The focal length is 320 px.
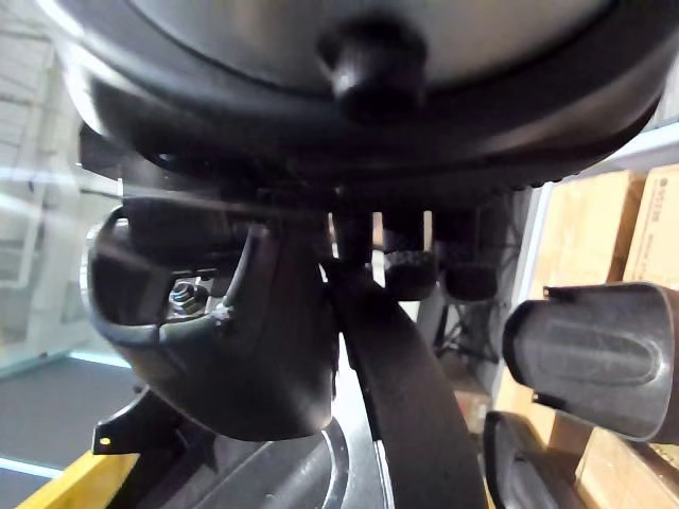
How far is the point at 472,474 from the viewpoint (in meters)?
0.071

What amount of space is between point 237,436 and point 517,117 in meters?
0.081

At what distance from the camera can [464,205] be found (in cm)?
7.7

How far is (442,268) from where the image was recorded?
4.65 inches

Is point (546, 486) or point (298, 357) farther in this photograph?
point (546, 486)

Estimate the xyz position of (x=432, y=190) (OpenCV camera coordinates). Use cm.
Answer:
(1.8, -1.4, 6.7)

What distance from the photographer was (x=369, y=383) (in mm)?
73

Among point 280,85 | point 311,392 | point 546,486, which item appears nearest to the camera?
point 280,85

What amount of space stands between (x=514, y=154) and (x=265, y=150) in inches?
1.74

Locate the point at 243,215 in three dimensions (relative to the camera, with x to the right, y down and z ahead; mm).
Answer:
(-20, -9, 63)

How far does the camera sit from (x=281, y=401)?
0.218 feet

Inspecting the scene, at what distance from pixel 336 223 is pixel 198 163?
0.045 meters

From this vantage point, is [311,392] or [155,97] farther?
[311,392]

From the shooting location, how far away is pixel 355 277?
0.093 m

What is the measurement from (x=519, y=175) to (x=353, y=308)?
4.8 centimetres

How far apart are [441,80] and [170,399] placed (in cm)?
7.4

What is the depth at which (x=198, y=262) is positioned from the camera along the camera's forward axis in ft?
0.217

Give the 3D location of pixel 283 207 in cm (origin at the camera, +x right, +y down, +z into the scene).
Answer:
(-1.3, -1.1, 6.5)

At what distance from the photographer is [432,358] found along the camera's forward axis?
3.25 inches

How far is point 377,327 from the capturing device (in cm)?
8.2

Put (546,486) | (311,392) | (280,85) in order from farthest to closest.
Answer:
(546,486)
(311,392)
(280,85)

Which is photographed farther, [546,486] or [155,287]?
[546,486]
